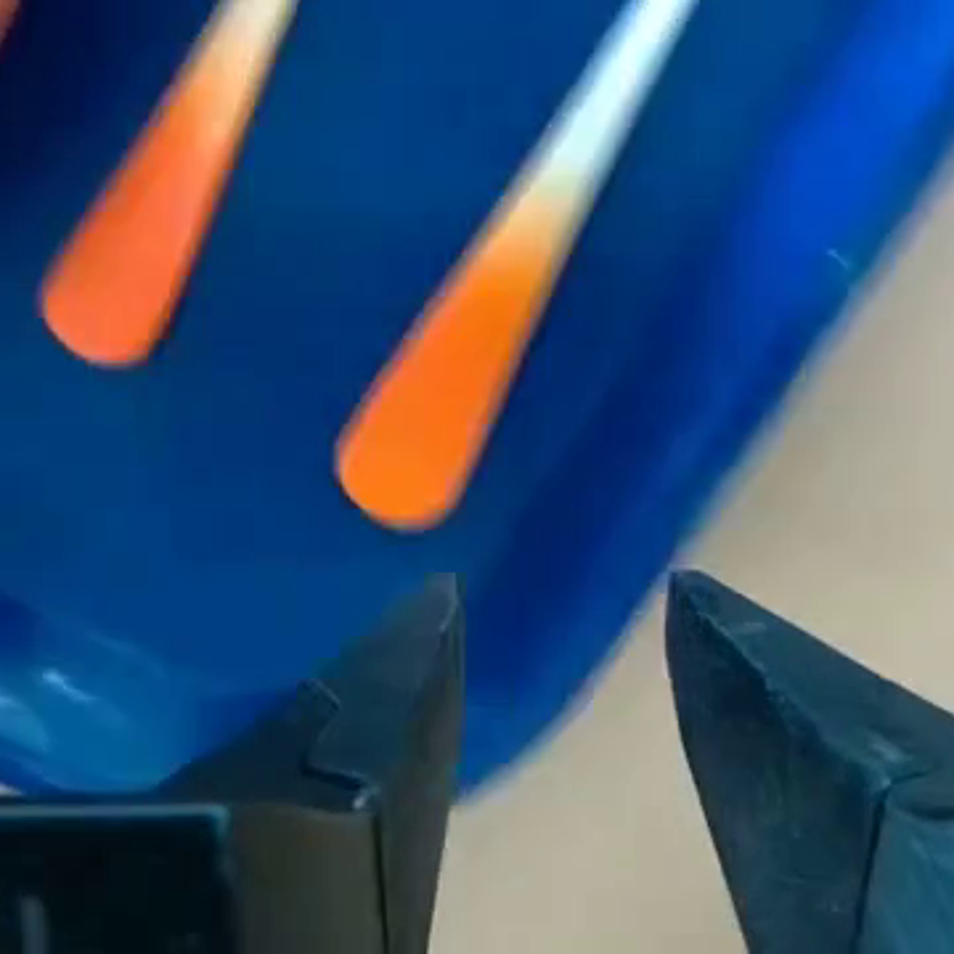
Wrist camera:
If the end effector should aim straight at the spoon @ column 123, row 266, what in-plane move is needed? No need to be exact.
Answer: left 3 inches; up 1 inch
How far back from the lens is the spoon @ column 123, row 266? No need to be exact.
Answer: 6 inches
